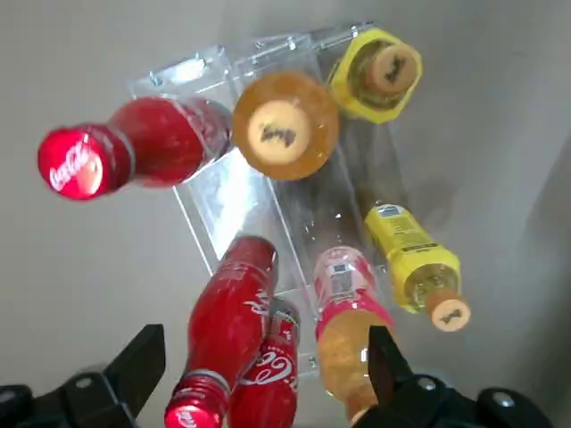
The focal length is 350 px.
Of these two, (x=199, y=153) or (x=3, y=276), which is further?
(x=3, y=276)

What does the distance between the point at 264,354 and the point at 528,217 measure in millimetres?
408

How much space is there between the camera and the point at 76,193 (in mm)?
127

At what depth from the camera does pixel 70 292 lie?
534mm

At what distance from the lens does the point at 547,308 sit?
0.499 meters

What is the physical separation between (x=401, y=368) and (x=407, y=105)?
390 mm

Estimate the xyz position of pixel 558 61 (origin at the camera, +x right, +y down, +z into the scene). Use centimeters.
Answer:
(31.9, -18.6, 40.4)

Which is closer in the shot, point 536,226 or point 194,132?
point 194,132

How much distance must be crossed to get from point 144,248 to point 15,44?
0.990 ft

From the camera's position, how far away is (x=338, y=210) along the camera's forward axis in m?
0.471

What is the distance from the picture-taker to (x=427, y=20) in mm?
399

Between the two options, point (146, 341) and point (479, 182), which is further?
point (479, 182)

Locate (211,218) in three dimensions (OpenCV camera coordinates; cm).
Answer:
(-6.9, -0.1, 31.8)

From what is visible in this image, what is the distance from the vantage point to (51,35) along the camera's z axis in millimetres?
424

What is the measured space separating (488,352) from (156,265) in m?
0.521

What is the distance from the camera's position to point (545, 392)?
543mm

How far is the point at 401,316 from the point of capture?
51.7cm
